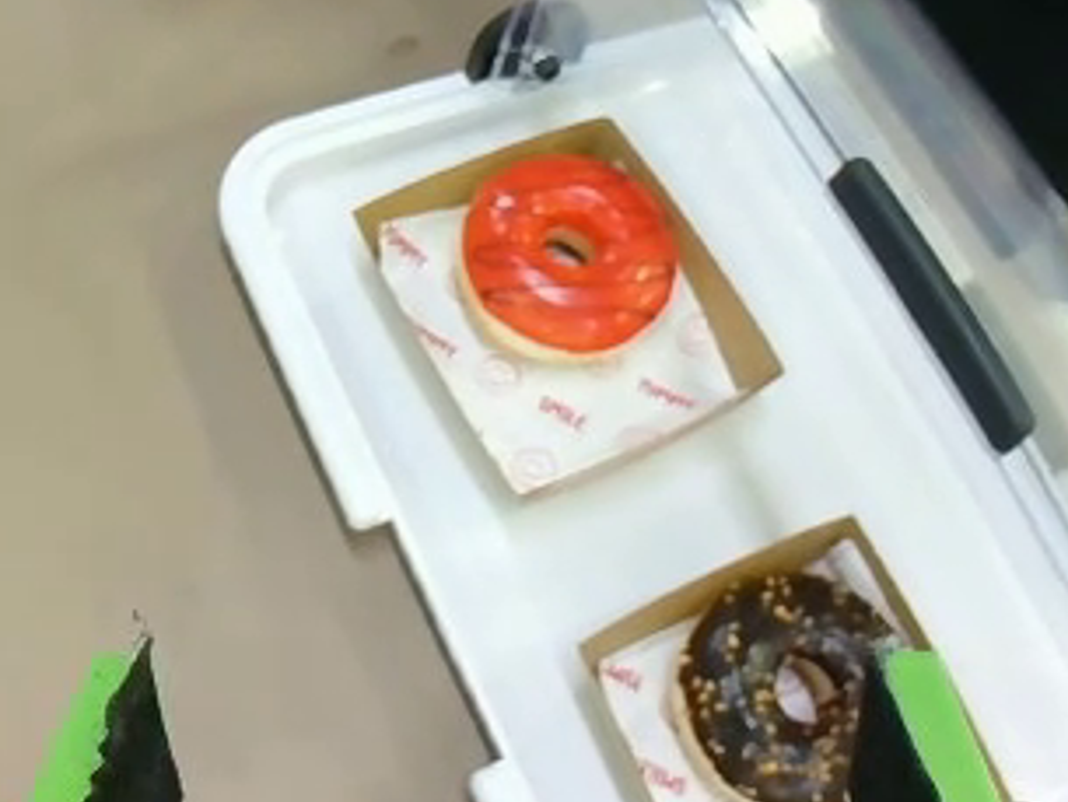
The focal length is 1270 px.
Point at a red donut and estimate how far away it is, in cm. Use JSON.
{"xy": [565, 239], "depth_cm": 52.1}
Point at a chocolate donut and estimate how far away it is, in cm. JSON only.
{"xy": [800, 625], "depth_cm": 45.4}
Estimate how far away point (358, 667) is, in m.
0.462
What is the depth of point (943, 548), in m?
0.511
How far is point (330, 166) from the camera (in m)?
0.536
